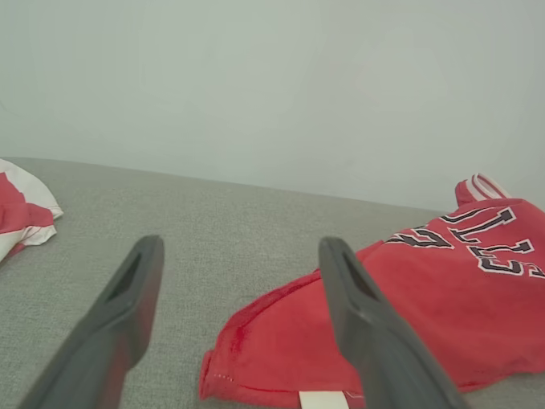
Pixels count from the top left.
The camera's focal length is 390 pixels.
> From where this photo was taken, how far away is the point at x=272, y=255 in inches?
14
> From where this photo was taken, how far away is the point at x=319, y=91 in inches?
26
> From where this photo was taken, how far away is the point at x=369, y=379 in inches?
3
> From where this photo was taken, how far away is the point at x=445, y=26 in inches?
26
